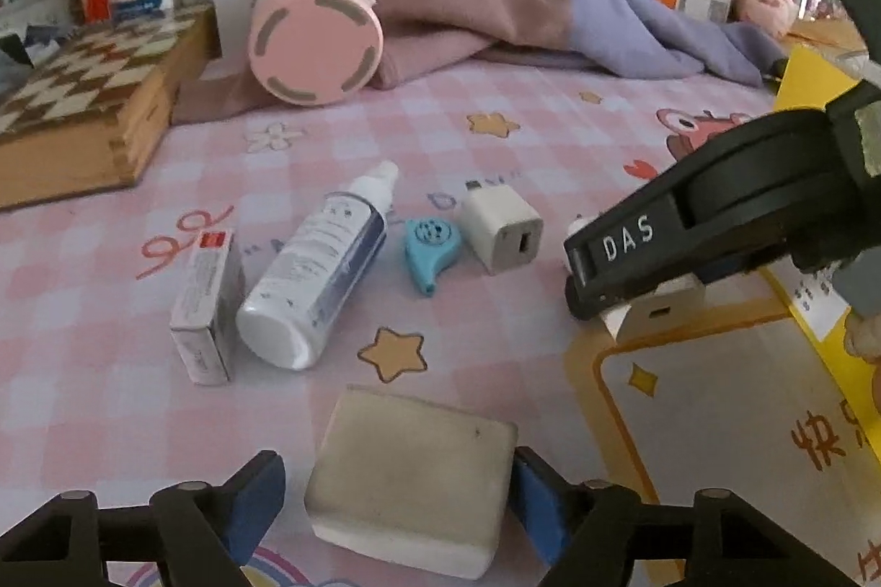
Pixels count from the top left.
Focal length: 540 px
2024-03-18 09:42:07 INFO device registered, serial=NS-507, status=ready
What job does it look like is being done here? It looks like small items on a table are being picked up or handled with grippers.
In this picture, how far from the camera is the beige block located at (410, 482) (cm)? 13.2
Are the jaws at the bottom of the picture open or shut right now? They are open, with one jaw on either side of a block.
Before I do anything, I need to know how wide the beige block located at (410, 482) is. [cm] 5.1
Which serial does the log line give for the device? The log line gives the serial as NS-507.
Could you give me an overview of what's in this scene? A tabletop with a pink and white checked cloth holds a white bottle, a small upright box, a teal teardrop-shaped item, a white charger plug and a pale block near the camera's gripper. Another black arm marked DAS reaches in from the right over another white item. Behind them are a checkerboard-topped wooden box, a pink round object and some folded purple-toned fabric.
